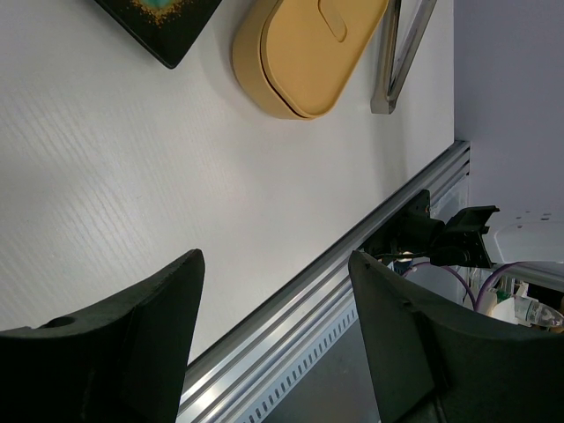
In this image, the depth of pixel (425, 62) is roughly 54 centimeters.
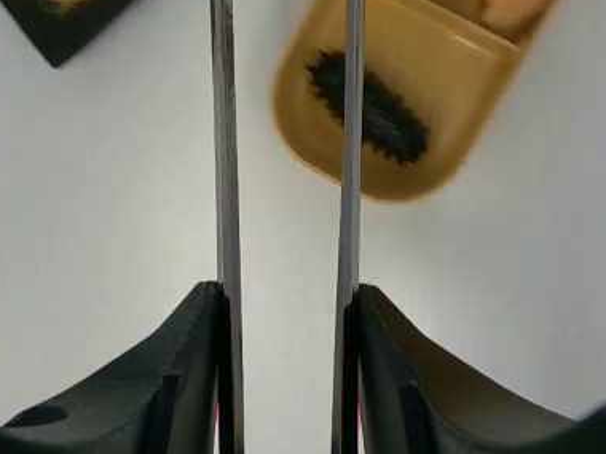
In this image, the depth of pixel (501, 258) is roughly 34 centimeters.
